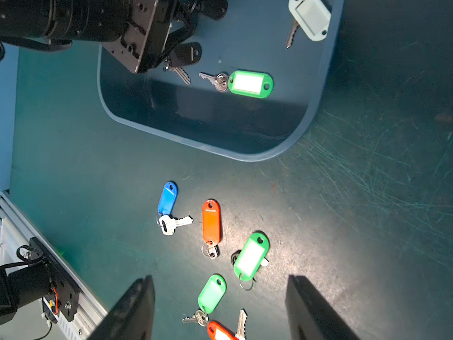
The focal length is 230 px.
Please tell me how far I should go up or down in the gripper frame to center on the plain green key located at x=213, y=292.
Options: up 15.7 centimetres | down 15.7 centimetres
down 15.7 centimetres
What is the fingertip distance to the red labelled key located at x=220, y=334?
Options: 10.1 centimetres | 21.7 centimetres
21.7 centimetres
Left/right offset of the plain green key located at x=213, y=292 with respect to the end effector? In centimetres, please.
Left 0.6 centimetres.
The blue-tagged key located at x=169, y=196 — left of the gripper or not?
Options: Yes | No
Yes
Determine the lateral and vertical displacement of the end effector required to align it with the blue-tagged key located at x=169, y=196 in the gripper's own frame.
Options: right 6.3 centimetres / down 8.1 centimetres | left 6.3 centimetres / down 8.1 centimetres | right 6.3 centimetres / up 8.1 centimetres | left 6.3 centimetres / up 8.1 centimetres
left 6.3 centimetres / down 8.1 centimetres
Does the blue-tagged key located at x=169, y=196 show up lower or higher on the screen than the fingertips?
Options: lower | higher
higher
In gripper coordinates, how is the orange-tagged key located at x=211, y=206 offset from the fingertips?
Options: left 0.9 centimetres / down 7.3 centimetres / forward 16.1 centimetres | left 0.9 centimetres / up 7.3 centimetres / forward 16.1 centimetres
left 0.9 centimetres / down 7.3 centimetres / forward 16.1 centimetres
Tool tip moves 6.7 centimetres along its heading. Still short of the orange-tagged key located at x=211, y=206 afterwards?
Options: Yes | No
Yes
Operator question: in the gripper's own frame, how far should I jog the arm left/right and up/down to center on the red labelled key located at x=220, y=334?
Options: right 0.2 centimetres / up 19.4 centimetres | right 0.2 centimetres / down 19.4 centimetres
right 0.2 centimetres / down 19.4 centimetres
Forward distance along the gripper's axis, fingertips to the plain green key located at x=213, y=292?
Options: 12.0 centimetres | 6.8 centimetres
12.0 centimetres
